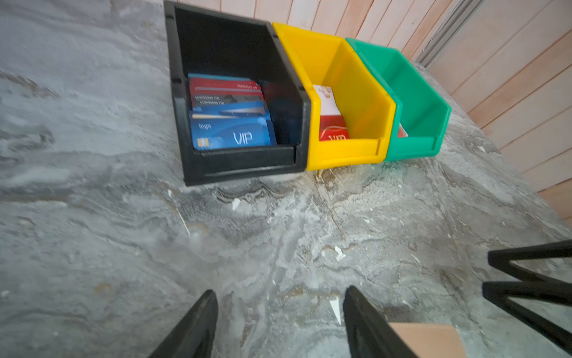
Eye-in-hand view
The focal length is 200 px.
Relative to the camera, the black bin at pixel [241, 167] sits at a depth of 18.8 cm.
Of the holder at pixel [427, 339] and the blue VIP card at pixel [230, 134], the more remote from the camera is the blue VIP card.
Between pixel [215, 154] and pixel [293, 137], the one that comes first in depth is pixel [215, 154].
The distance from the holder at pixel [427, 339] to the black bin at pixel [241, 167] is 20.4 cm.
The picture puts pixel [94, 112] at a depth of 20.9 cm.
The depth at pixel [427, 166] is 34.1 cm.
